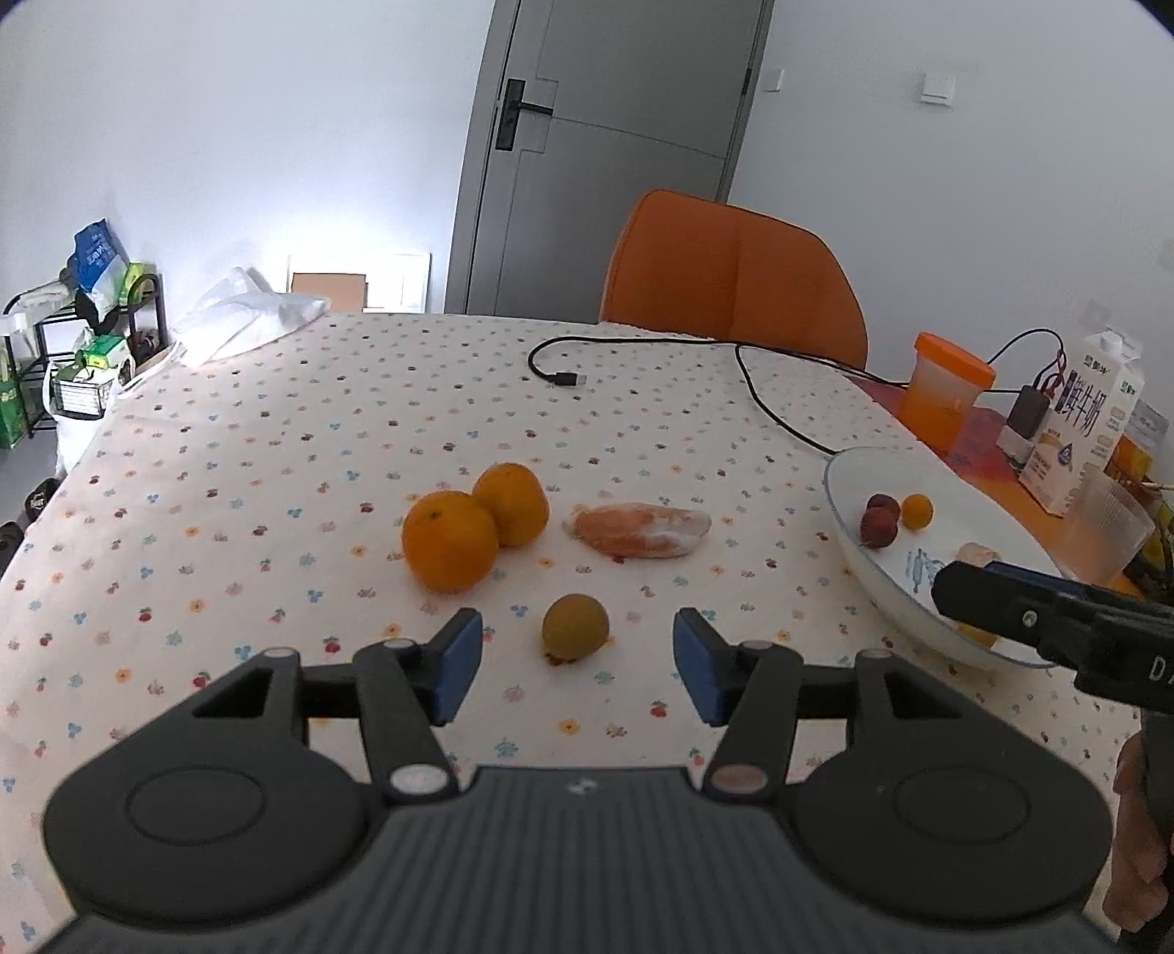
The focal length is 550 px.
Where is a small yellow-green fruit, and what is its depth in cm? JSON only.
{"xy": [574, 626], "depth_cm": 20.4}
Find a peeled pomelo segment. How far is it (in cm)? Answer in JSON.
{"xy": [635, 530], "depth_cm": 26.2}
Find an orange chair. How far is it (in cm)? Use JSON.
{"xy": [734, 279], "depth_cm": 80.7}
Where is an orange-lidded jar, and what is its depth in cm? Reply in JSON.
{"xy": [947, 390], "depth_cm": 47.6}
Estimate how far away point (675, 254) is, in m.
0.73
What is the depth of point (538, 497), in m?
0.25
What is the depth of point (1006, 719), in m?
0.21
